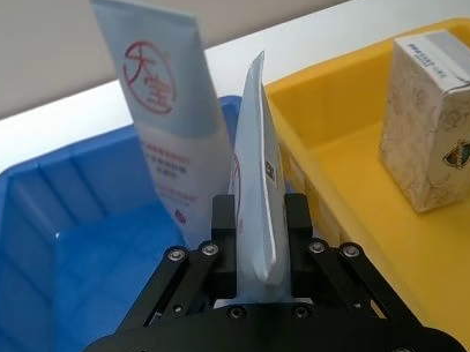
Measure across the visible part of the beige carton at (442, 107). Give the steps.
Real span ≈ 10.9 cm
Opposite edges: (429, 209), (452, 36)
Span in pixels = √((452 - 429)² + (209 - 36)²) = 175 px
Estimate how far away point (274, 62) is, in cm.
47.3
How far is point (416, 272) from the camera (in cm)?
27.5
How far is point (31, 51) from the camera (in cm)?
45.3
